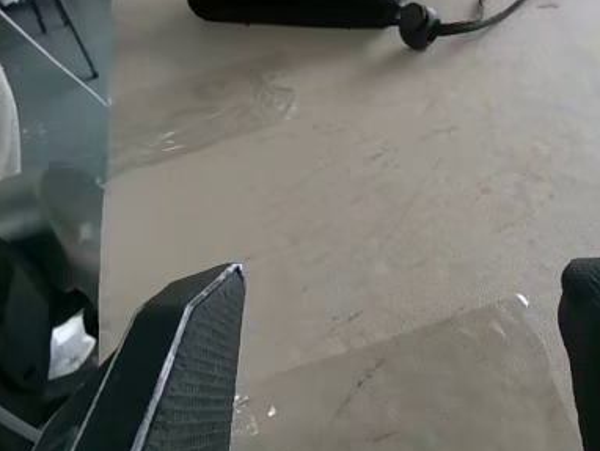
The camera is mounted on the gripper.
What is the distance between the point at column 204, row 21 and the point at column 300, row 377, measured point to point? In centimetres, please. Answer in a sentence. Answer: The distance from the point at column 204, row 21 to the point at column 300, row 377 is 21.1 centimetres.
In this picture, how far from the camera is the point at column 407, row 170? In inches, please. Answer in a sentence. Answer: The point at column 407, row 170 has a depth from the camera of 7.3 inches.
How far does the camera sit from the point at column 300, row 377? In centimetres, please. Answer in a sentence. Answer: The camera is separated from the point at column 300, row 377 by 14.2 centimetres.
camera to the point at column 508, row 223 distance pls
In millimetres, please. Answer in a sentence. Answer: The point at column 508, row 223 is at a depth of 160 millimetres.
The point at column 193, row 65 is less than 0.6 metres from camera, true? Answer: Yep.
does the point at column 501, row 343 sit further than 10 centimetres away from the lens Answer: Yep.
